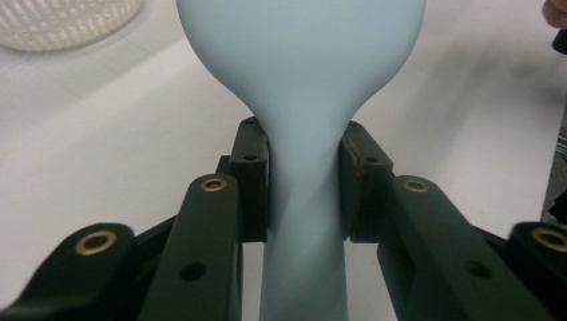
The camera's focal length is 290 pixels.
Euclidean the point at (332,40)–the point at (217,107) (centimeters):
14
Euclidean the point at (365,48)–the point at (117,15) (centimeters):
23
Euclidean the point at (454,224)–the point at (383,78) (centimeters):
4
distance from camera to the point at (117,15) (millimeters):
228
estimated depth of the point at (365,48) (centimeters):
7
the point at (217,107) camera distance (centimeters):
20
